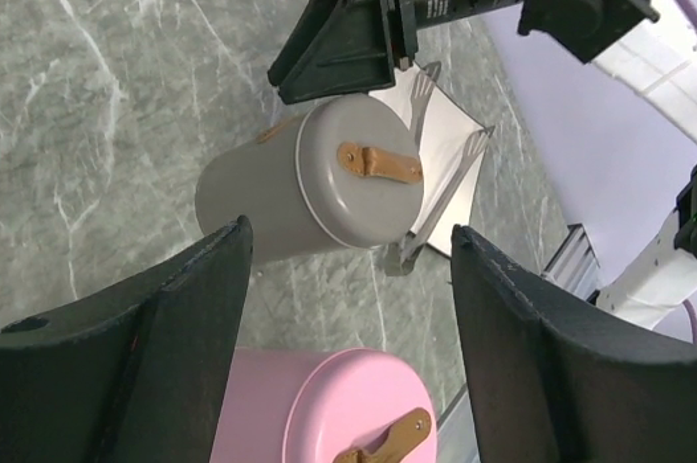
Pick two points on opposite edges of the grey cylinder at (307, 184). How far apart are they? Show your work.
Real span ≈ 9.7 cm
Edge pixels: (298, 118), (317, 253)
Apparent span = sqrt((317 - 298)^2 + (253 - 118)^2) = 136 px
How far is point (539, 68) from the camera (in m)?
0.892
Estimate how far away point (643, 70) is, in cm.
37.7
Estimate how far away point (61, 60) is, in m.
0.379
